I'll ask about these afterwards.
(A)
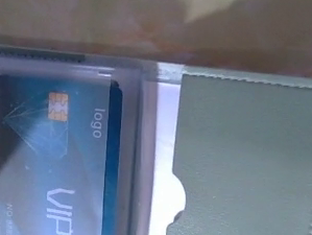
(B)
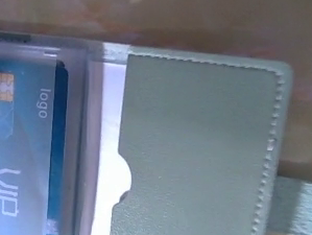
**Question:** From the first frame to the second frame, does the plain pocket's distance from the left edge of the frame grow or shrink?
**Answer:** Shrink

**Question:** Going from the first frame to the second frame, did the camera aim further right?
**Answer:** Yes

